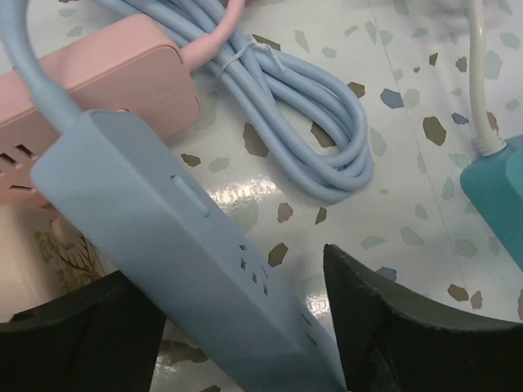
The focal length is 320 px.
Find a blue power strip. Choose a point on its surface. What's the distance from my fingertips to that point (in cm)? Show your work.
Where the fingertips would meet: pixel (249, 251), depth ≈ 14.8 cm
Blue power strip: pixel (163, 212), depth ≈ 8.6 cm
Ahead = object depth - fingertip depth = 8.6 - 14.8 = -6.2 cm
Right of the fingertips ≈ -2.0 cm
Down from the fingertips ≈ -2.1 cm
Straight-line distance = sqrt(ahead^2 + right^2 + down^2) = sqrt((-6.2)^2 + (-2.0)^2 + (-2.1)^2) = 6.8 cm
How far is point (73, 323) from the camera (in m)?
0.069
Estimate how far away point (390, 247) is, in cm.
17.9
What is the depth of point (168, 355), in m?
0.152
